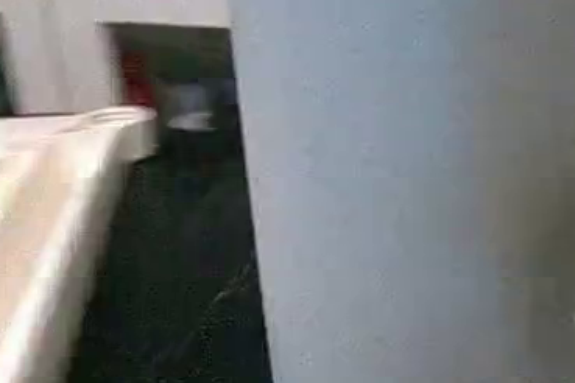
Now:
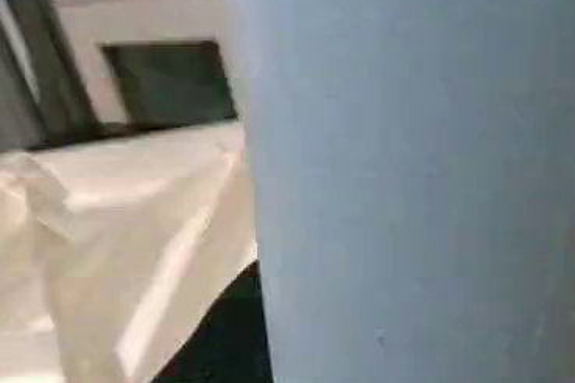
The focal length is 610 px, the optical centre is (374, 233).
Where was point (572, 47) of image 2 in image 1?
out of view
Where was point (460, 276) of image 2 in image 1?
out of view
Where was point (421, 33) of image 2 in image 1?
out of view
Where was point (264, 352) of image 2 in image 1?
on the gripper
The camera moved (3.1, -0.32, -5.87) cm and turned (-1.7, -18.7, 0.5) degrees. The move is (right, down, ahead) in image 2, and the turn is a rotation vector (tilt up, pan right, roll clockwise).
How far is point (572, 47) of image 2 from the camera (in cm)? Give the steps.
Match in image 1: out of view, so can't triangulate
Estimated depth ≈ 4.2 cm
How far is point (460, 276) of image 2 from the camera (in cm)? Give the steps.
Match in image 1: out of view, so can't triangulate
Estimated depth ≈ 5.2 cm
